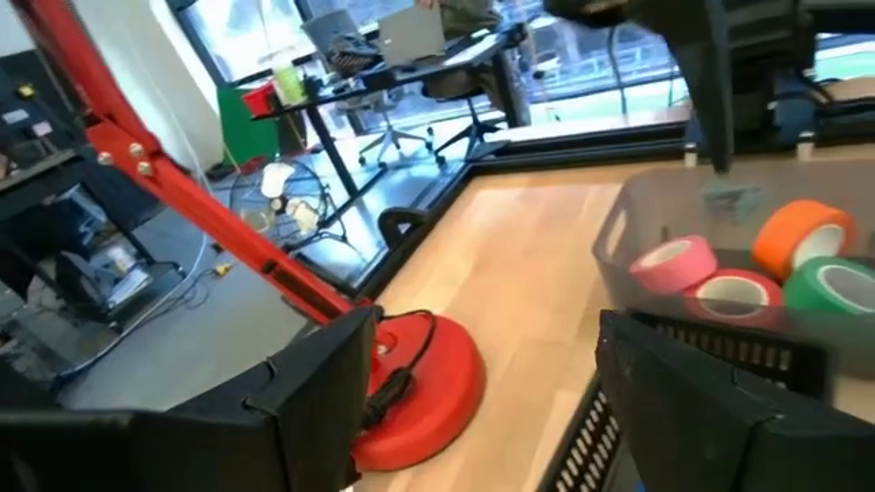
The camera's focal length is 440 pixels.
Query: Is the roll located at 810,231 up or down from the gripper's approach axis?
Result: In the end effector's frame, pointing straight at the roll located at 810,231 requires the gripper to move down.
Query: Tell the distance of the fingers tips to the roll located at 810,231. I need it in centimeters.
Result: Approximately 31.4 centimeters.
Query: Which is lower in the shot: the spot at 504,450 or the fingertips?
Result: The spot at 504,450 is lower in the shot.
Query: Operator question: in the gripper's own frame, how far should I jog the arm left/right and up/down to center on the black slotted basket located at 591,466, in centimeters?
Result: Move the gripper 7.5 centimeters to the right and 14.8 centimeters down.
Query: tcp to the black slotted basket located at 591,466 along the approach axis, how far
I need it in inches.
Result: 3.9 inches from the fingertips.
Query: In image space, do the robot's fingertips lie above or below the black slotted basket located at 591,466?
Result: In the photo, the robot's fingertips are above the black slotted basket located at 591,466.
